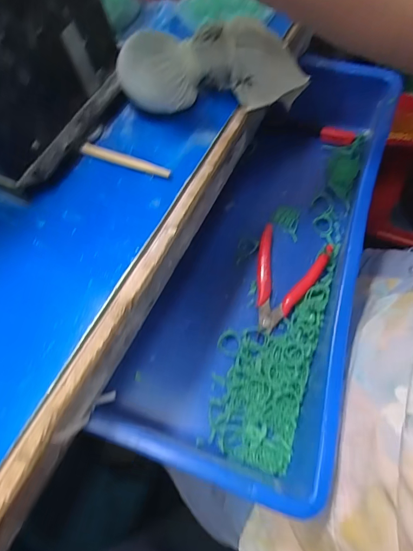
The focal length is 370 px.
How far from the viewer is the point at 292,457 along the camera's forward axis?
32.7 cm

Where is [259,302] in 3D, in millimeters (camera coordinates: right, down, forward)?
(56, 29, 381)

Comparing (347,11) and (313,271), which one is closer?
(347,11)

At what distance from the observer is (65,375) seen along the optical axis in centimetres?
22.5

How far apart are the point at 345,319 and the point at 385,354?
0.155ft

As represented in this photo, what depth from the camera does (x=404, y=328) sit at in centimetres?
28.9

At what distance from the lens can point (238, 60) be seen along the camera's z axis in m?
0.277

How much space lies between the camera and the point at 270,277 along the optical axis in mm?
384

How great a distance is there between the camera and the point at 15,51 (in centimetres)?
23.9

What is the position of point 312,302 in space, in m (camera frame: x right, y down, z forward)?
(0.110, 0.028, 0.376)

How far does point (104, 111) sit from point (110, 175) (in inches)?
2.47

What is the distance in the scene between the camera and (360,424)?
0.881 ft

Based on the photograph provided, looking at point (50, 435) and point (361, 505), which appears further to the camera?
point (361, 505)

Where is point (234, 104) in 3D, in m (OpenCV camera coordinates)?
(0.023, -0.139, 0.300)

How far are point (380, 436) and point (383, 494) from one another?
0.035 meters

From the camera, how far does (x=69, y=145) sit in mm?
290

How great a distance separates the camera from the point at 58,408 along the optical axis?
217 millimetres

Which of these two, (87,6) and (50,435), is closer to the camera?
(50,435)

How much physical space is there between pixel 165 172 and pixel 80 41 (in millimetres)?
118

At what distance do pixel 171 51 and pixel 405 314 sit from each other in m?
0.275

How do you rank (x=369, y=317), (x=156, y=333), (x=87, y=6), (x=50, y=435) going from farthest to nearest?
1. (x=156, y=333)
2. (x=369, y=317)
3. (x=87, y=6)
4. (x=50, y=435)

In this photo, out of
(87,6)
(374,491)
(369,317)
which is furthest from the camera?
(369,317)

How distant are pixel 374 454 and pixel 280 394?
0.106 m
